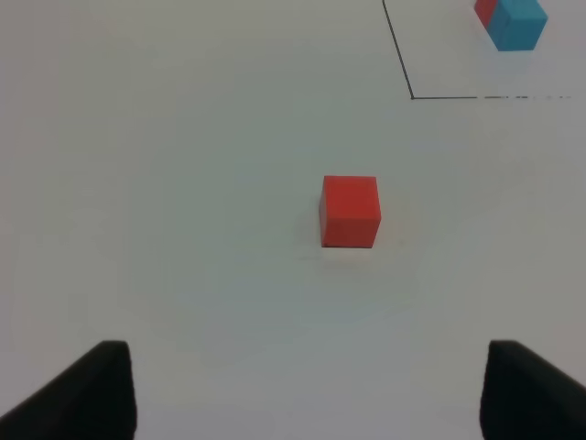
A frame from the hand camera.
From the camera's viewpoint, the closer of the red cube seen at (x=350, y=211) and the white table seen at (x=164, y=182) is the red cube.
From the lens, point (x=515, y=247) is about 41.7 centimetres away.
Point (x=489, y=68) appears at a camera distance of 56.1 centimetres.
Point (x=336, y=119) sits 49.6 centimetres from the camera.
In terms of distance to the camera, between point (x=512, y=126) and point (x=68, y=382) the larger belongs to point (x=512, y=126).
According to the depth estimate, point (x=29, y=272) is 37.2 centimetres from the camera.
